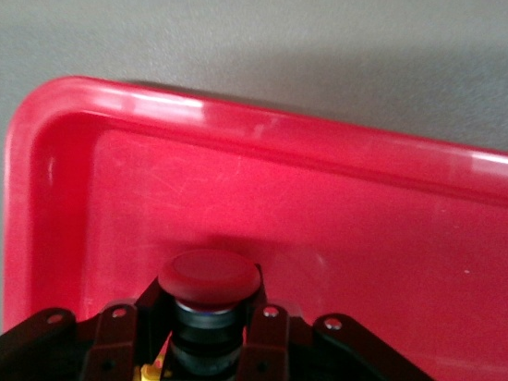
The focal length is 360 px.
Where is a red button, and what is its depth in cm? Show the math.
Pixel: (210, 276)
Endpoints: (158, 280), (260, 280)
Size in pixels = 260 − 158 = 102 px
True size ≈ 3.8 cm
Distance from the camera = focal length × true size / size in pixels = 360 × 3.8 / 102 = 13.4 cm
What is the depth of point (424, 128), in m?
0.142
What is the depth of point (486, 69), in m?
0.135
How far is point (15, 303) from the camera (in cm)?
15.9
